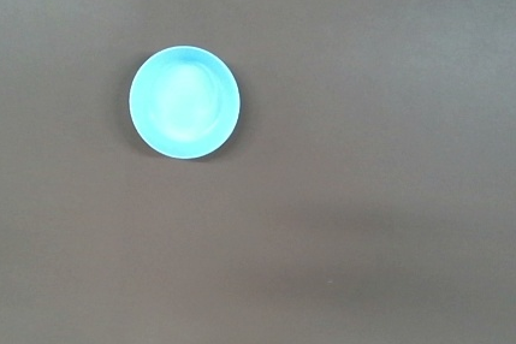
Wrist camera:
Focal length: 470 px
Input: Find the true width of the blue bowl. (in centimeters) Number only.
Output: 12.5
